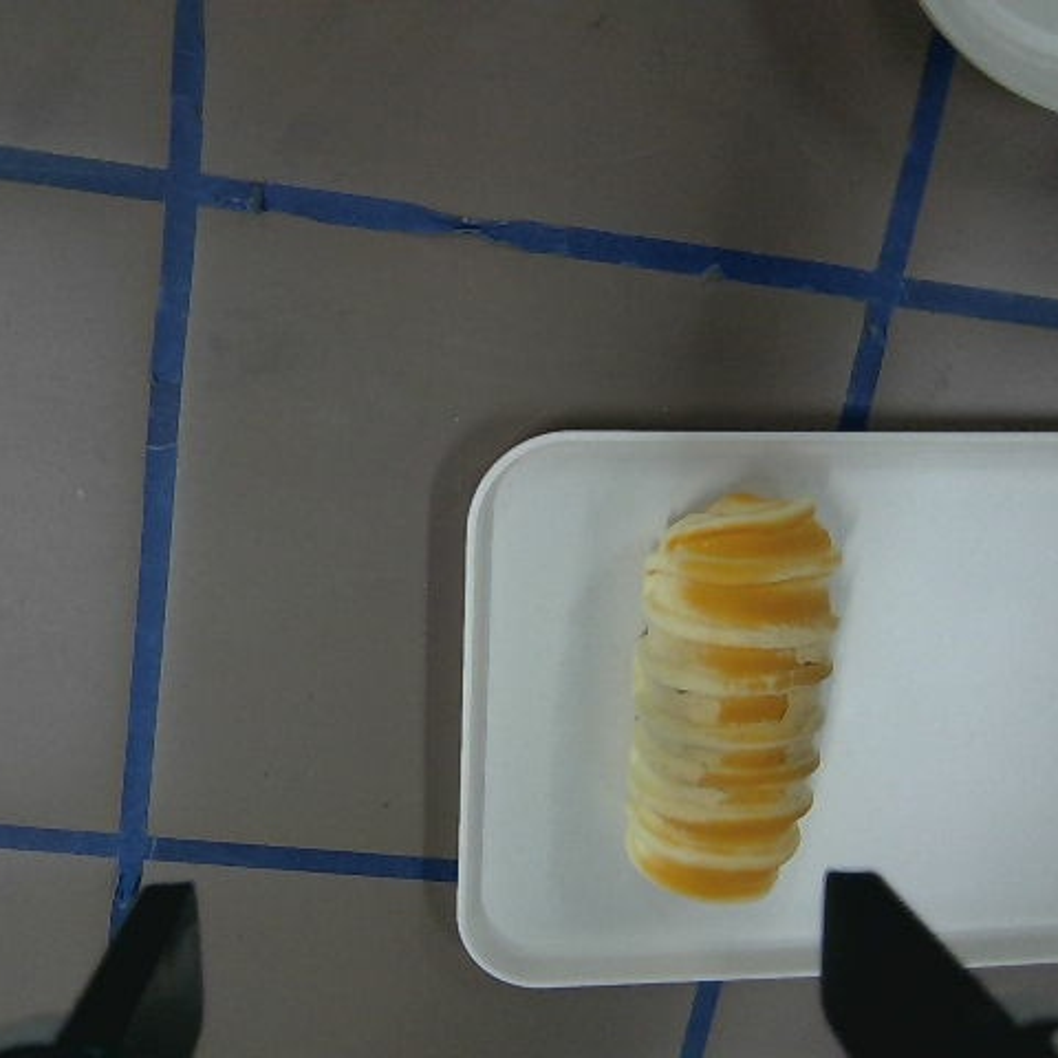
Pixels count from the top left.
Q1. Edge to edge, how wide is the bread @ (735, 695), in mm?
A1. about 62 mm

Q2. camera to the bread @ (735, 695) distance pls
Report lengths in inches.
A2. about 13.2 in

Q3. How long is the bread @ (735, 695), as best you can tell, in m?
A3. about 0.142 m

